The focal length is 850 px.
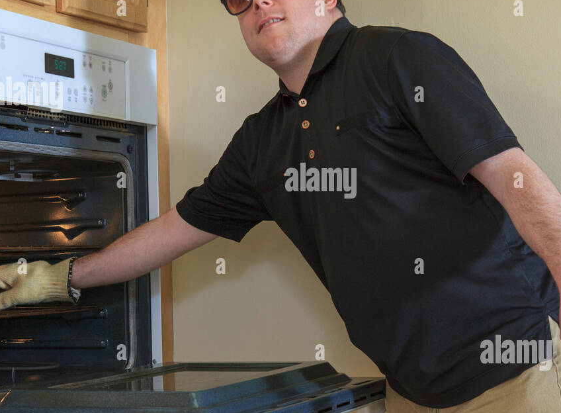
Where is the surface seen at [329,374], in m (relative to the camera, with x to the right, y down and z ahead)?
(0.10, 0.34, 1.73)

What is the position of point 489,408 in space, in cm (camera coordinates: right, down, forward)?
(40, 39, 162)

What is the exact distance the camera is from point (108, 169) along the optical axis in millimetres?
2192

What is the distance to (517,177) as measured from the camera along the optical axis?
145cm

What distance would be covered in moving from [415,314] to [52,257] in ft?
3.17

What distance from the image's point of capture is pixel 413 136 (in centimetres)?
166

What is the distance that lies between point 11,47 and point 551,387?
1.31 m

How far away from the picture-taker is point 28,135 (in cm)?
189

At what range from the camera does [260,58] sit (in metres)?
1.89

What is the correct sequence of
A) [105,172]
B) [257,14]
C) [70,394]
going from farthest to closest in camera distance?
1. [105,172]
2. [257,14]
3. [70,394]

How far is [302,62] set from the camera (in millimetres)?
1844

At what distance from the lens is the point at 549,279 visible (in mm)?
1662

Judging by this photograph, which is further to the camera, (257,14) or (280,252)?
(280,252)

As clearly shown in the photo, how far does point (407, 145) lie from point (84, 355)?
1.00 metres

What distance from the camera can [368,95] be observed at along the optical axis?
1691 millimetres

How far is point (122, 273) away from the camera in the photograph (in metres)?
2.05

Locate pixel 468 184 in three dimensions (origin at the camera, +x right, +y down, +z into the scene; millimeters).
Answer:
(364, -42, 1635)

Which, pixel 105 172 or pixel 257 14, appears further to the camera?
pixel 105 172

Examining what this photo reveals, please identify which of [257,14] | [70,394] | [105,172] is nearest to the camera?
[70,394]

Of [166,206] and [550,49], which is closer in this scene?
[550,49]

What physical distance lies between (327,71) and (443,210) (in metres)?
0.39

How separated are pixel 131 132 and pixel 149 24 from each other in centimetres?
31

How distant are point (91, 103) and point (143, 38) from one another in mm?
335
